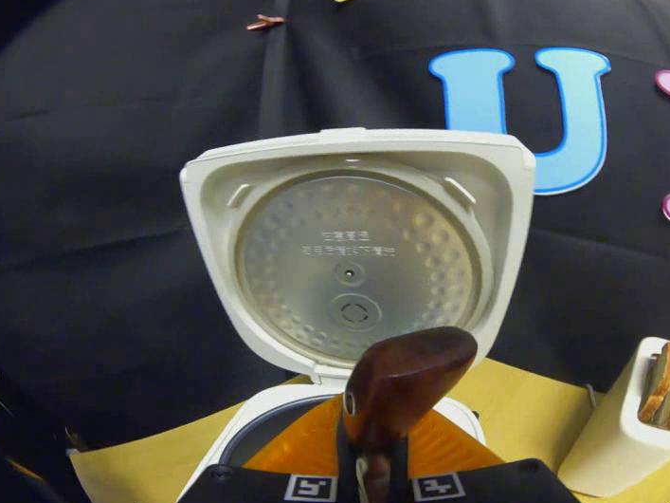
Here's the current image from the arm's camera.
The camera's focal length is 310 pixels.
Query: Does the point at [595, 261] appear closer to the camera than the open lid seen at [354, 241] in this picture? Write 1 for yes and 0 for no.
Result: 0
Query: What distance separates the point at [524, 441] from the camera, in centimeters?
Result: around 27.9 cm
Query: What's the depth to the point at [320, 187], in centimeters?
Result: around 18.9 cm
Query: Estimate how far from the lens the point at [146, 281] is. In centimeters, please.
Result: around 77.2 cm
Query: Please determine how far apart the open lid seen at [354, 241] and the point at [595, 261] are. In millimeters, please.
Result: around 444 mm
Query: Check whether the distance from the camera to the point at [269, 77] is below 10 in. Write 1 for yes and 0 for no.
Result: 0
